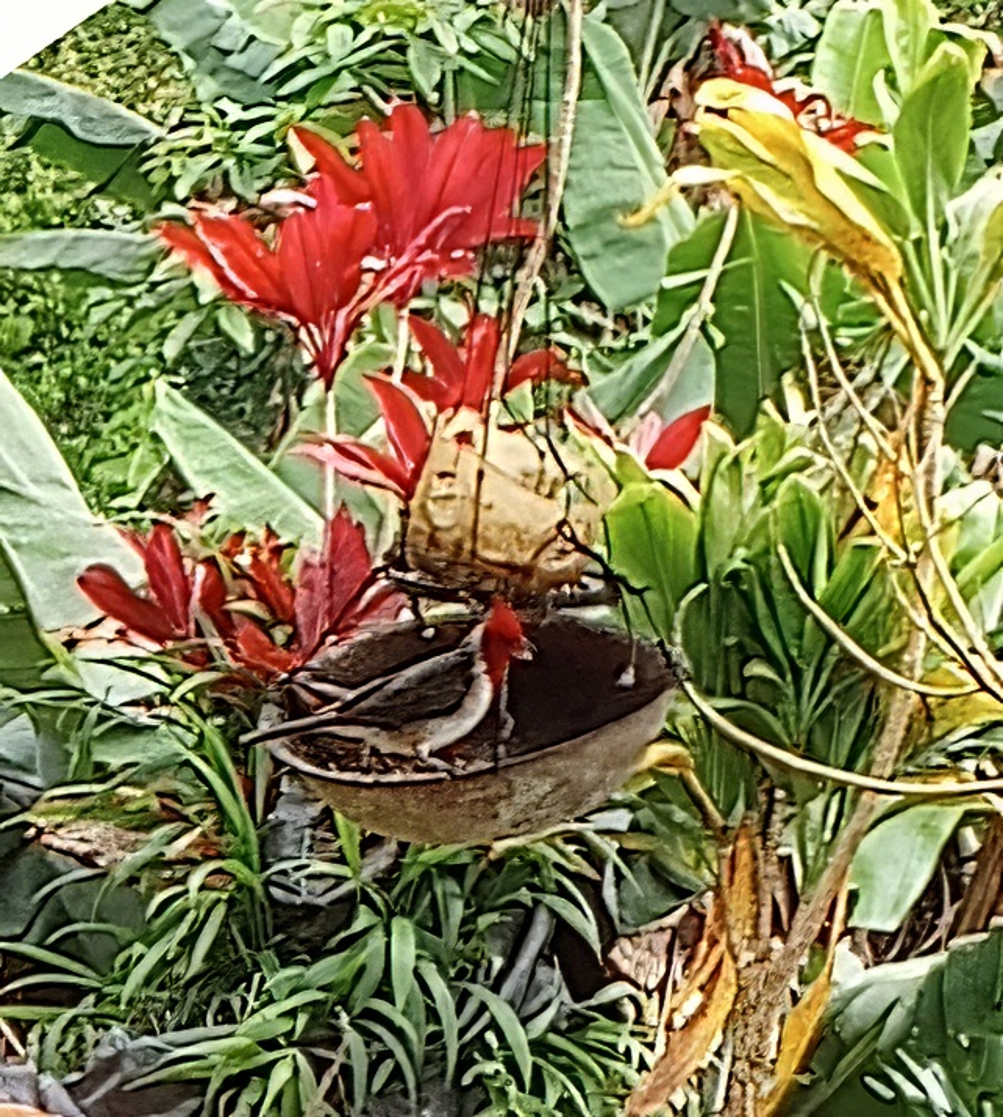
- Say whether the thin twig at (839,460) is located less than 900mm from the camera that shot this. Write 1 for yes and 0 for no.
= 0
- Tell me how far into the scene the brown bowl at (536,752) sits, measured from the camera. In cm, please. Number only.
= 146.1
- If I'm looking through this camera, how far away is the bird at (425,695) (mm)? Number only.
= 1488
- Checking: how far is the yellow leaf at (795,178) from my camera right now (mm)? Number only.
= 1428
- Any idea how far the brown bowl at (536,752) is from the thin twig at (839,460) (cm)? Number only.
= 29.2
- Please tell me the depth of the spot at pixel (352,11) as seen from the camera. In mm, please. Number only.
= 1584
